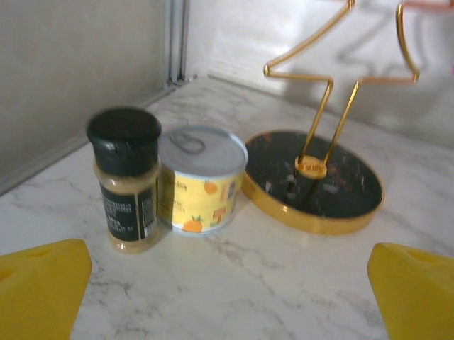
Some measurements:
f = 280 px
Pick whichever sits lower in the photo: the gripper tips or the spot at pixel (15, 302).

The spot at pixel (15, 302)

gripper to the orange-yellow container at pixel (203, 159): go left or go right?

Left

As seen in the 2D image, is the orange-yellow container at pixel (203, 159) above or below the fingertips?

Above

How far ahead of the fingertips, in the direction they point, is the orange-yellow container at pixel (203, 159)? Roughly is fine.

About 0.12 meters

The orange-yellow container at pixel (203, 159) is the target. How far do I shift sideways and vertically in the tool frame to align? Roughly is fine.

Left: 0.02 meters; down: 0.03 meters

